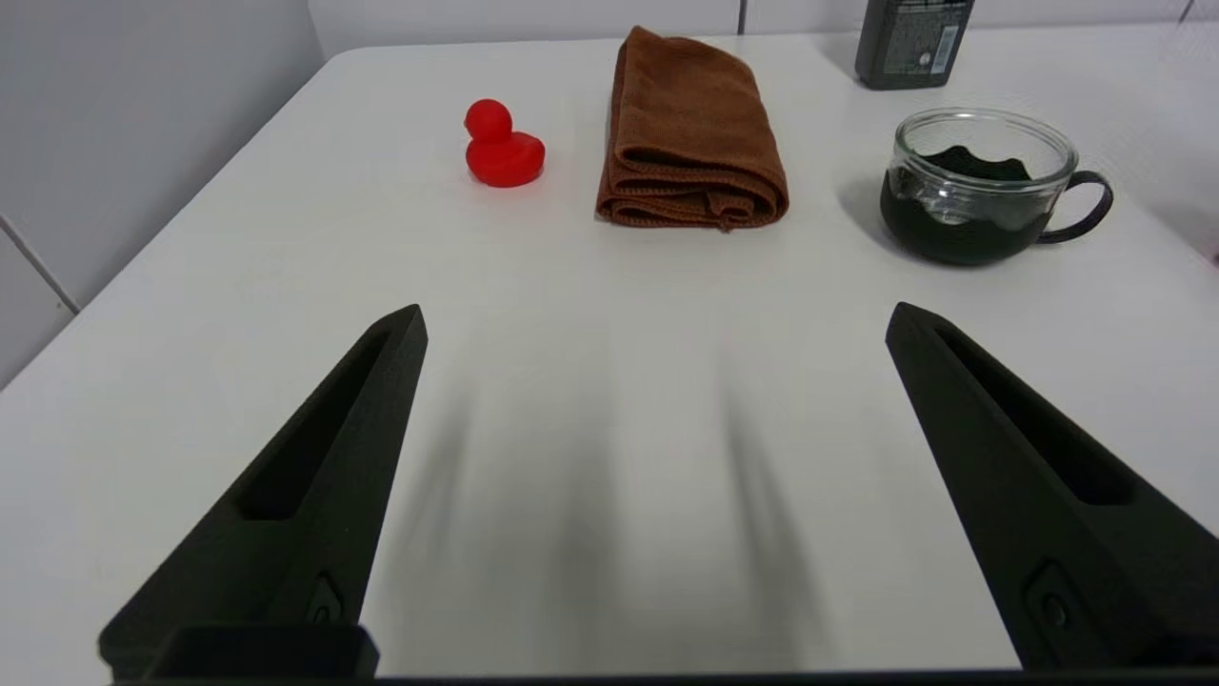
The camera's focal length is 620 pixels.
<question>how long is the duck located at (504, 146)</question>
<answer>5.1 centimeters</answer>
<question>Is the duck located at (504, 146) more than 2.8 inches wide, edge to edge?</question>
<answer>no</answer>
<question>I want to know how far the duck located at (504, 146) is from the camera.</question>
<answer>35.7 centimeters</answer>
